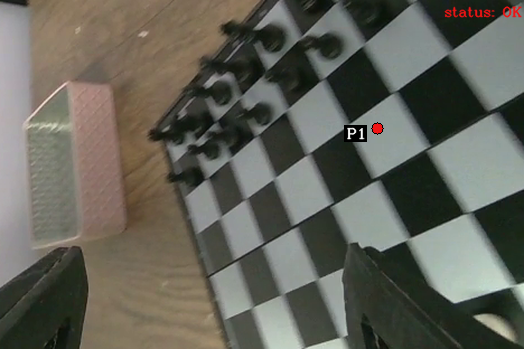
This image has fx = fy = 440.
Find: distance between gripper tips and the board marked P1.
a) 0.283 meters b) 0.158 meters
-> b
